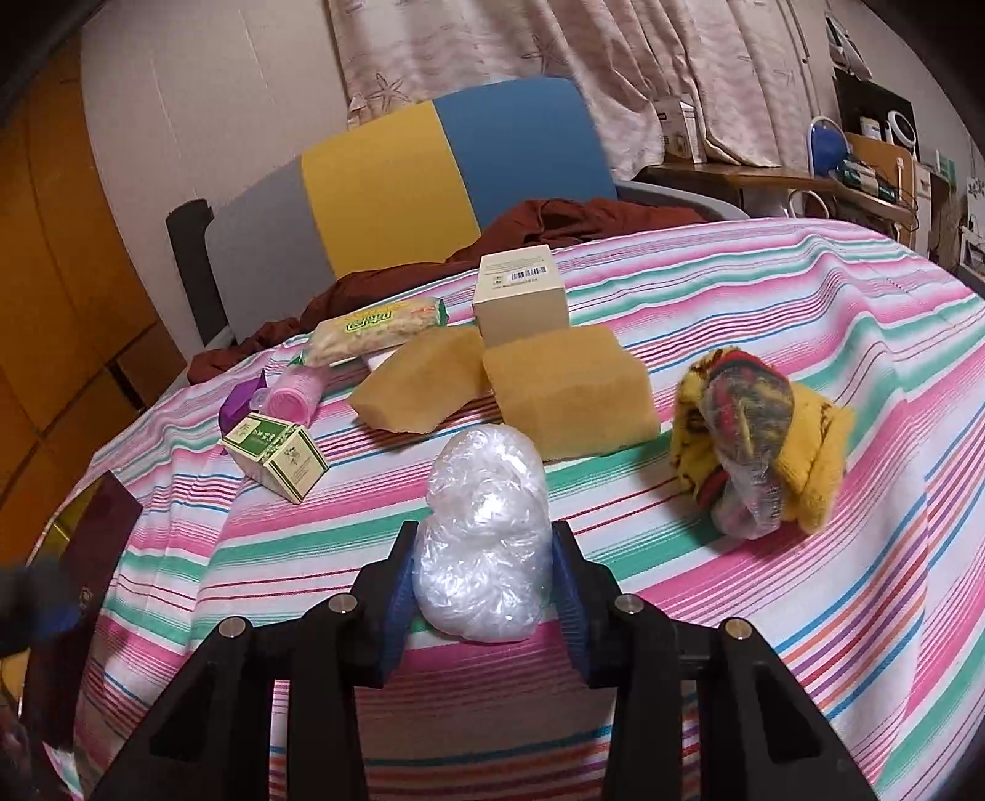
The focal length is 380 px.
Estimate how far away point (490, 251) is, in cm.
49.6
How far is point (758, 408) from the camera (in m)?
0.09
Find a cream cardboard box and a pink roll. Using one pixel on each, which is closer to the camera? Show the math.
Cream cardboard box: pixel (518, 299), depth ≈ 18.8 cm
Pink roll: pixel (295, 396), depth ≈ 22.3 cm
Depths: 18.8 < 22.3
Answer: cream cardboard box
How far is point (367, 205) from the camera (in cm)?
77.1
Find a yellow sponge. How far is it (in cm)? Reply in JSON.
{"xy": [569, 387], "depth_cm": 14.4}
